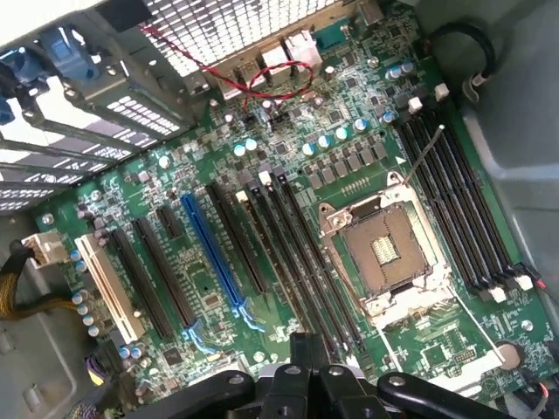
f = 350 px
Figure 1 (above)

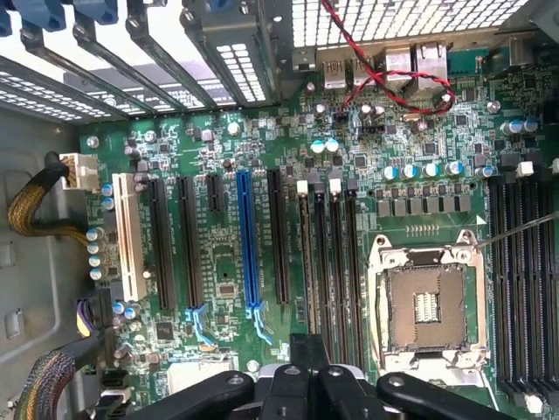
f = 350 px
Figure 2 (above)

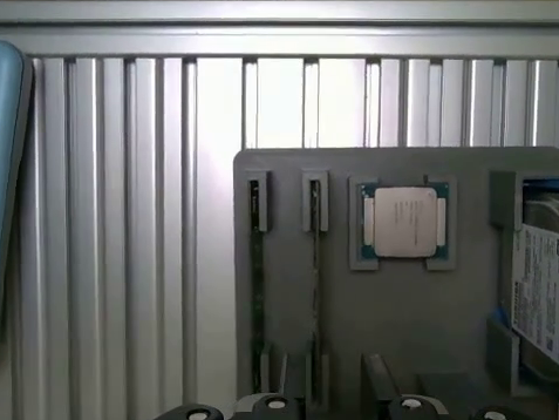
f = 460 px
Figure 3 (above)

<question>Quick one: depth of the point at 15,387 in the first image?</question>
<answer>20.0 centimetres</answer>
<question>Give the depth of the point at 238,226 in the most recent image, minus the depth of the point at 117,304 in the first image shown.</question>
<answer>5.1 centimetres</answer>
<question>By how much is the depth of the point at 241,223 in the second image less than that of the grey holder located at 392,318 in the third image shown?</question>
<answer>6.5 centimetres</answer>
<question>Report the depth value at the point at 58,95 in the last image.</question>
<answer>30.7 centimetres</answer>
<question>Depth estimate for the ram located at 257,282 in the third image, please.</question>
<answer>29.0 centimetres</answer>
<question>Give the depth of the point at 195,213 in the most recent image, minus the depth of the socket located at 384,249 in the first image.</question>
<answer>5.1 centimetres</answer>
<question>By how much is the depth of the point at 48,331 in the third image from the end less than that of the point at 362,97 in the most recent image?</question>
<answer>5.4 centimetres</answer>
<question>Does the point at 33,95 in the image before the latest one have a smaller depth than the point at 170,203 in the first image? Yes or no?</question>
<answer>yes</answer>
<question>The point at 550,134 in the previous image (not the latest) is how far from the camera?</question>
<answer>22.0 centimetres</answer>
